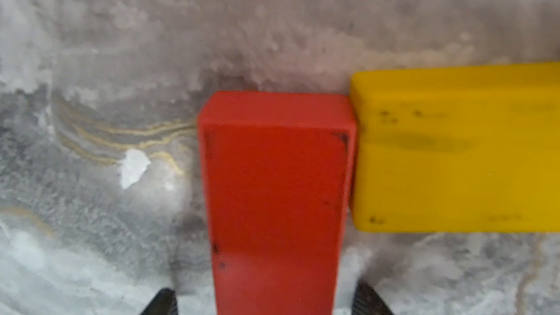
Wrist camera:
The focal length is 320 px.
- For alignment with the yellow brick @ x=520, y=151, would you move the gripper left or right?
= right
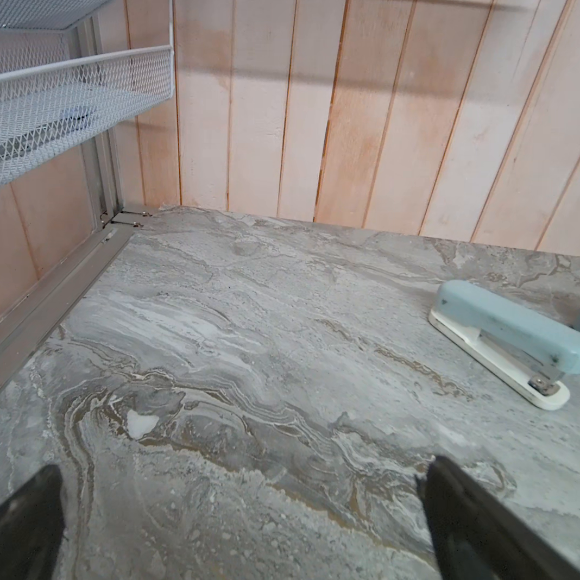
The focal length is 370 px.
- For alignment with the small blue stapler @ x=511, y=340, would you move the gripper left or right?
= right
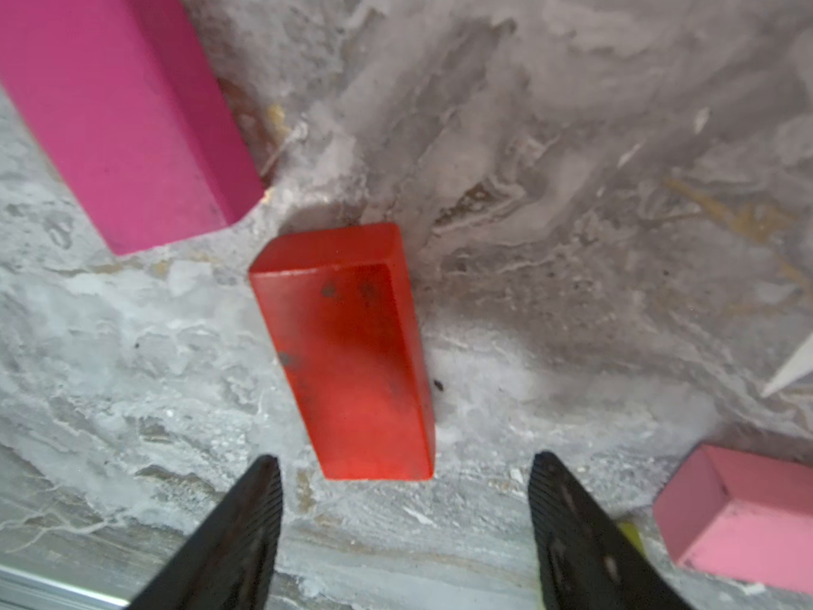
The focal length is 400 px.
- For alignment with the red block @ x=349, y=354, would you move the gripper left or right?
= left
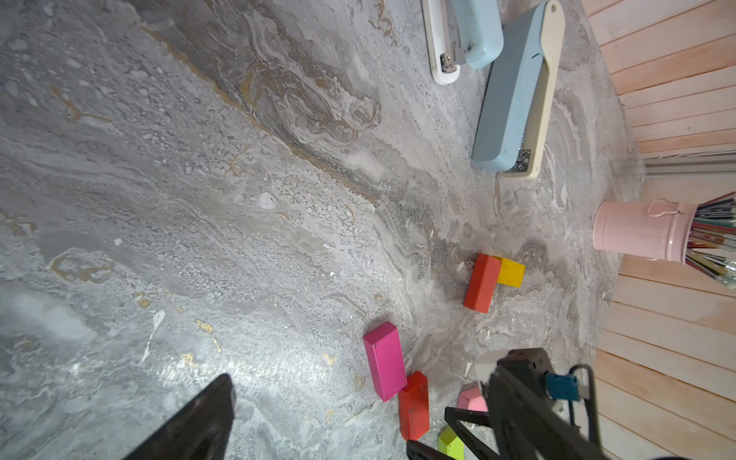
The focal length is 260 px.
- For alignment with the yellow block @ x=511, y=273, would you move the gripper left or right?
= right
